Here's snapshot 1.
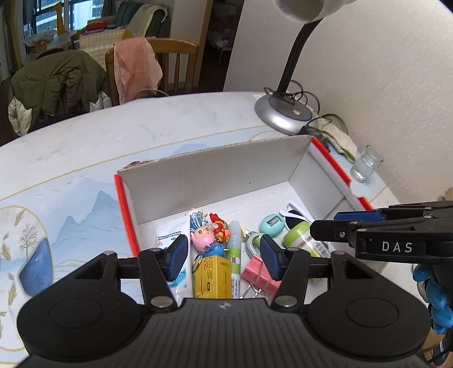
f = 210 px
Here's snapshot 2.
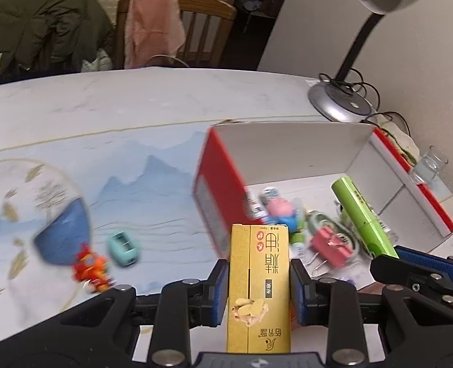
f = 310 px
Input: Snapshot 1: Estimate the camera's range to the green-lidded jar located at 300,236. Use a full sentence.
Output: The z-distance from the camera to the green-lidded jar located at 300,236 is 264 millimeters.
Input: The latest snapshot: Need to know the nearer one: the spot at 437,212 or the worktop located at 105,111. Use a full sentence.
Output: Of the spot at 437,212 and the worktop located at 105,111, the lower depth value goes to the spot at 437,212.
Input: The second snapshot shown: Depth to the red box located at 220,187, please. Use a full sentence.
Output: The depth of the red box located at 220,187 is 323 millimeters.
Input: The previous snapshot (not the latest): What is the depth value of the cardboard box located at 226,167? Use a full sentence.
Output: The distance between the lens and the cardboard box located at 226,167 is 276 millimeters.
